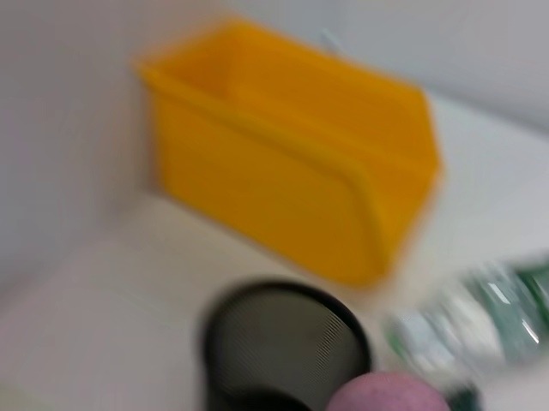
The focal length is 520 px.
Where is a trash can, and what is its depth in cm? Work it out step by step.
Position in the image: (292, 193)
Opposite edges: (151, 97), (424, 203)
Span in the image = sqrt((424 - 151)^2 + (203 - 97)^2) = 293 px
True span ≈ 23.4 cm
Distance = focal length * true span / span in the image = 520 * 23.4 / 293 = 41.5 cm
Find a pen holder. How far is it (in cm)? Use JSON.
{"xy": [288, 348], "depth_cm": 29.0}
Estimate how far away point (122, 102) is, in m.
0.387
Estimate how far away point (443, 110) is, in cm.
68.3
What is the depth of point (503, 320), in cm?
35.8
